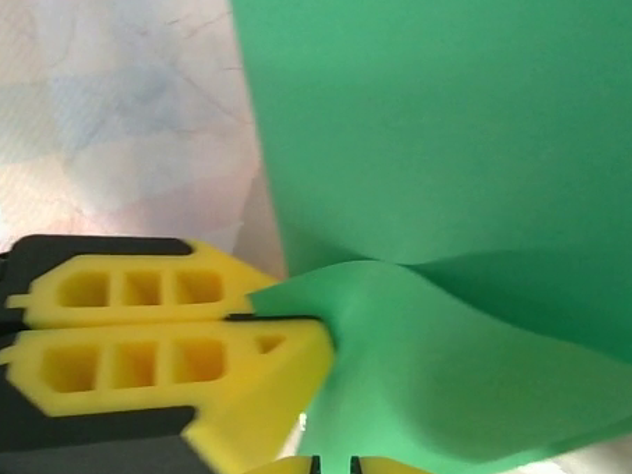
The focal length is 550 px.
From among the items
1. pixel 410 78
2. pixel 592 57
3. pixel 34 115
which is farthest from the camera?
pixel 34 115

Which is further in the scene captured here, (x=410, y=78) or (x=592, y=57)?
(x=410, y=78)

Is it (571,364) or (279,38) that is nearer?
(571,364)

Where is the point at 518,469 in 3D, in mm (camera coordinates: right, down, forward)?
(39, 45, 102)

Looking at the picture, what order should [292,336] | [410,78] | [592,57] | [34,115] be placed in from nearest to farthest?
1. [592,57]
2. [410,78]
3. [292,336]
4. [34,115]

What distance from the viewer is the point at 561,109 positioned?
7.6cm

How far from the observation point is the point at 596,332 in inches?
3.19

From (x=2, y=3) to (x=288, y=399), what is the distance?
204 millimetres

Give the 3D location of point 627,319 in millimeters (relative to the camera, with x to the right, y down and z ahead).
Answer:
(45, 12, 77)

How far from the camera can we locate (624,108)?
70 millimetres

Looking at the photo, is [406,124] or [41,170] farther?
[41,170]

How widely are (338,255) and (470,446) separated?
0.156 ft

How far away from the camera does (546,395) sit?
8.7 centimetres

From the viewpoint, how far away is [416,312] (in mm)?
104

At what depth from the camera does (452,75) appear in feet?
0.286

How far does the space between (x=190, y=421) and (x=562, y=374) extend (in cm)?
6.4

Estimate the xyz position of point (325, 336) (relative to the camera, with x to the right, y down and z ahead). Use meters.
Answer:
(0.002, 0.022, 0.119)

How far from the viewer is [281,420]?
11.4 centimetres

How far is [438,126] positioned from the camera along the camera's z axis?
0.092 meters

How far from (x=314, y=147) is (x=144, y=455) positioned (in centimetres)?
6.8

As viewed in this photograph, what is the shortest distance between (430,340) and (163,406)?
0.166 ft

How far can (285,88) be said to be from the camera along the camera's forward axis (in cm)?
11.7

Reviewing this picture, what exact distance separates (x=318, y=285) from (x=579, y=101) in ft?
0.196
